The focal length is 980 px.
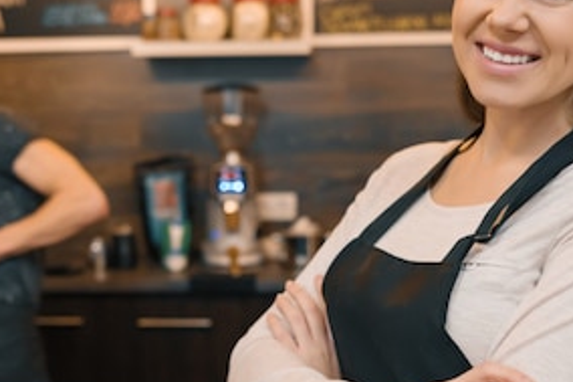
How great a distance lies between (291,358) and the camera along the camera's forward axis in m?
1.13

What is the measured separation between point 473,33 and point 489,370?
1.21ft

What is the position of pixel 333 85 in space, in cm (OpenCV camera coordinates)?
(19, -42, 387)

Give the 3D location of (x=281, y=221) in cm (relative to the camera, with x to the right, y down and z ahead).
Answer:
(-2, 12, 392)

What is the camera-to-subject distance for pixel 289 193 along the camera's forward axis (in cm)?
391

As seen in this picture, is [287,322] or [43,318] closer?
[287,322]

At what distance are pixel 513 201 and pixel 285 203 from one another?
2893mm

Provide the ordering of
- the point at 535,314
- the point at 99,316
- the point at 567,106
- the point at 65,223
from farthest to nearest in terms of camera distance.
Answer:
1. the point at 99,316
2. the point at 65,223
3. the point at 567,106
4. the point at 535,314

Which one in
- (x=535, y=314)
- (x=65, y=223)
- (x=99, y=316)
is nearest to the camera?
(x=535, y=314)

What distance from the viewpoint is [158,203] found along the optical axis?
3764 mm

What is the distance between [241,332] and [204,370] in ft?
0.60

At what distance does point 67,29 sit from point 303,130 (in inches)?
39.7

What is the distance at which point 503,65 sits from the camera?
1021 mm

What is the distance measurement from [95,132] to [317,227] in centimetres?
98

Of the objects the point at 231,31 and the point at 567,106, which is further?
the point at 231,31

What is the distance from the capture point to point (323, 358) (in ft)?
3.86

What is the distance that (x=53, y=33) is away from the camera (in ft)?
12.9

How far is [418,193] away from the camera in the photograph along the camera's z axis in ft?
3.89

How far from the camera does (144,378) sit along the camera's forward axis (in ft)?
11.3

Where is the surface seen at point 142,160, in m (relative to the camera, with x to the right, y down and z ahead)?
(-0.58, -0.12, 3.96)

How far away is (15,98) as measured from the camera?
13.1 ft

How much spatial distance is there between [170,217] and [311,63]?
82cm
